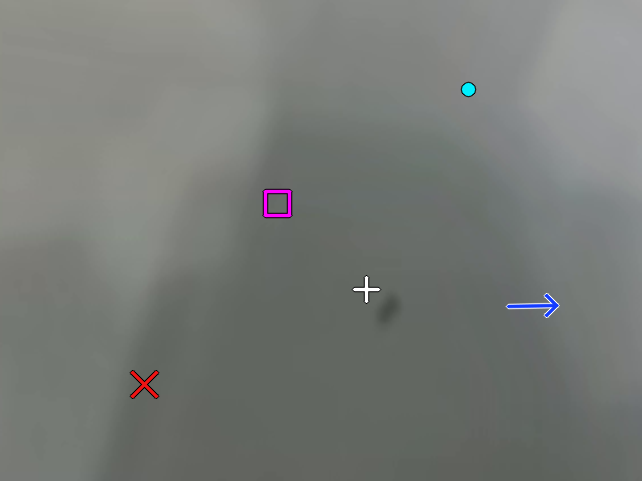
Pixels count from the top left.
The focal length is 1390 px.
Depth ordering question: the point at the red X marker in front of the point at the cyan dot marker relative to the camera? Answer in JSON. {"answer": true}
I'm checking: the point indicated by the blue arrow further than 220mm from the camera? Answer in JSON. {"answer": true}
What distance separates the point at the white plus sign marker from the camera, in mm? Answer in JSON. {"answer_mm": 314}
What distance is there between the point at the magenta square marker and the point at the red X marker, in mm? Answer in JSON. {"answer_mm": 58}
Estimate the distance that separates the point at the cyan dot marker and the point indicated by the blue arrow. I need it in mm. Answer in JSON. {"answer_mm": 60}
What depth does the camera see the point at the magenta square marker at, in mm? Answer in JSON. {"answer_mm": 310}
